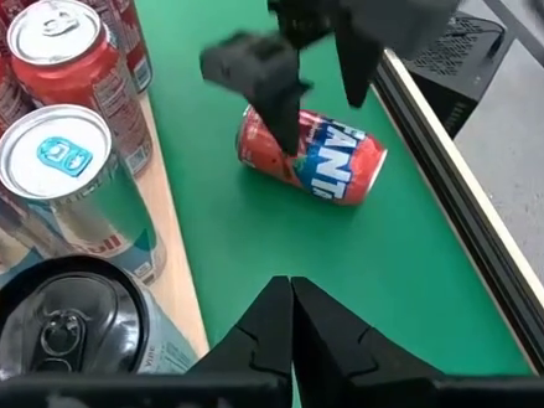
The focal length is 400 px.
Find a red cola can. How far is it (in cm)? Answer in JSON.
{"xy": [335, 166], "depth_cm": 33.1}
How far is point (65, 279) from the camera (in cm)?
13.1
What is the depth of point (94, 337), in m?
0.122
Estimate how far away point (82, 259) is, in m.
0.134
